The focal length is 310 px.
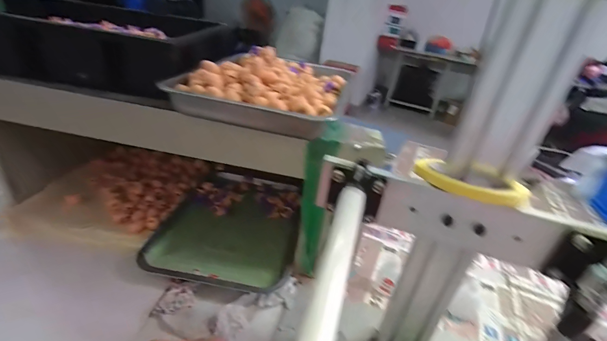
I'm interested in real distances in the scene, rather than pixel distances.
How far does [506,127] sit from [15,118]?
71.7cm

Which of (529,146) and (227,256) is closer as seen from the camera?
(529,146)

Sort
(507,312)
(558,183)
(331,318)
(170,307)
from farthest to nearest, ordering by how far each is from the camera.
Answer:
(558,183) > (507,312) > (170,307) > (331,318)

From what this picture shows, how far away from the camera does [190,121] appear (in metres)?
0.476

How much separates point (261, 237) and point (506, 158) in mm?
467

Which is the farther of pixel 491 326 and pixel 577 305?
pixel 491 326

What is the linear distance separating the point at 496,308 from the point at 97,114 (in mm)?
765

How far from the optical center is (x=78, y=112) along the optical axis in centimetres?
50.5

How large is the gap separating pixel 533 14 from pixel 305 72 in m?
0.422

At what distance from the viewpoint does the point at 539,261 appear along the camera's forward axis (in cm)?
30.3

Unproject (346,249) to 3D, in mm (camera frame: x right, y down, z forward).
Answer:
(32, 58, 228)

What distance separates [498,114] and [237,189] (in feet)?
1.870

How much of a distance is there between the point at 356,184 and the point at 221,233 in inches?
16.60

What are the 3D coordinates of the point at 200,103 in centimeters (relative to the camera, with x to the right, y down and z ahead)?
(-14.3, -9.2, 42.8)

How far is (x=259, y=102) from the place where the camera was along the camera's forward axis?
0.414 m

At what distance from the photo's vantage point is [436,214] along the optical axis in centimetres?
31.5

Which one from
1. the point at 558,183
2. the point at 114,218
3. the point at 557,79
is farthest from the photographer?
the point at 558,183

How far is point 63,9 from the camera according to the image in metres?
0.838

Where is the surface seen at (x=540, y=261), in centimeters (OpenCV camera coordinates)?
(23.2, 8.9, 30.2)

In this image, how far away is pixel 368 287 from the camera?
0.570 m

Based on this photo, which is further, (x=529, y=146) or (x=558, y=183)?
(x=558, y=183)

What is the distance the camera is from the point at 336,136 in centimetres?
47.3

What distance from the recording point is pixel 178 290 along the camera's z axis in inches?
19.81
